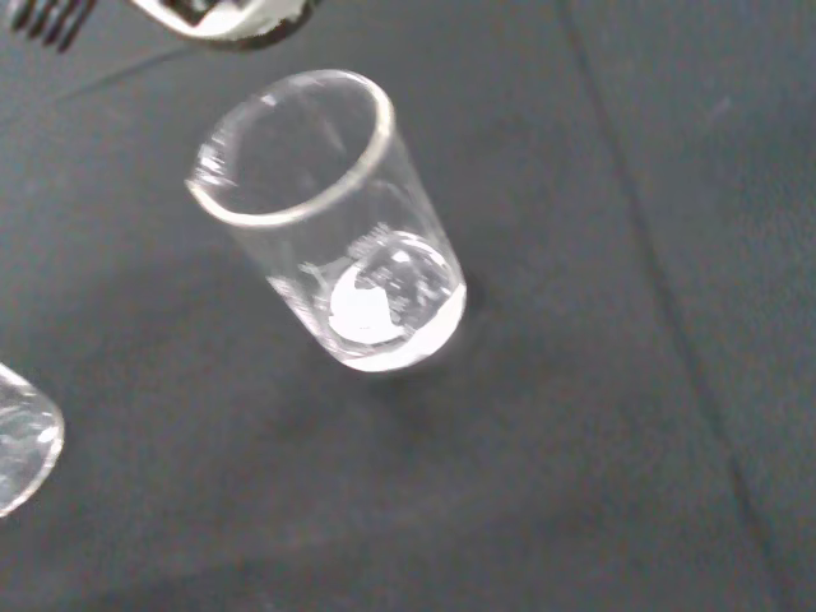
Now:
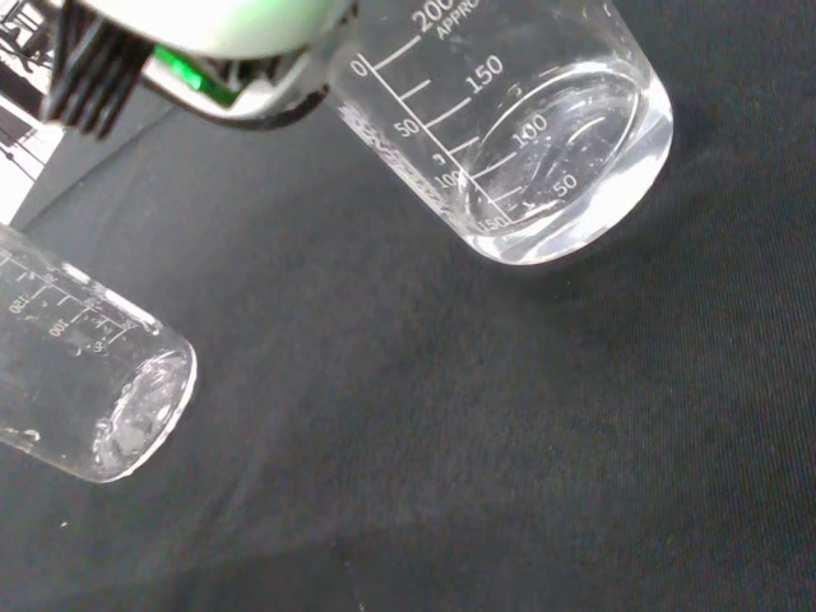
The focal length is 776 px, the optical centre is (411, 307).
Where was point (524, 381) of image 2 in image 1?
[375, 453]
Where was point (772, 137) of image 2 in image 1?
[518, 312]
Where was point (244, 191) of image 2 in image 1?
[74, 255]
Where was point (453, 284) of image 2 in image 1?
[312, 377]
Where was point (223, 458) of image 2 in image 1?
[112, 502]
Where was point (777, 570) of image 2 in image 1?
[527, 563]
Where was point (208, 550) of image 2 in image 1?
[115, 576]
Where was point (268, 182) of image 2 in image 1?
[103, 252]
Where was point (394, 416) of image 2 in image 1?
[276, 473]
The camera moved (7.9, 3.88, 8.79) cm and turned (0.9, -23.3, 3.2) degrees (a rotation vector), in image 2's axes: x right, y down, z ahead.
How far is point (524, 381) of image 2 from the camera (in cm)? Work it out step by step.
Match in image 1: (375, 453)
Lens distortion: small
Corrected for the turn = (375, 453) rotated by (-0.9, 23.3, -3.2) degrees = (713, 469)
Parallax in x = 713 - 524 = 189 px
Pixels from centre = 713 - 411 = 302 px
Depth = (focal length × move right - pixels from centre × move ahead) / parallax = (776 × 7.9 - 302 × 8.79) / 189 = (6130.4 - 2654.58) / 189 = 3475.82 / 189 = 18.4 cm
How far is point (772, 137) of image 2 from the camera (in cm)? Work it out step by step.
Match in image 1: (518, 312)
Lens distortion: small
Corrected for the turn = (518, 312) rotated by (-0.9, 23.3, -3.2) degrees = (880, 309)
Parallax in y = 309 - 137 = 172 px
Pixels from centre = 309 - 307 = 2 px
Depth = (focal length × move down - pixels from centre × move ahead) / parallax = (776 × 3.88 - 2 × 8.79) / 172 = (3010.88 - 17.58) / 172 = 2993.3 / 172 = 17.4 cm
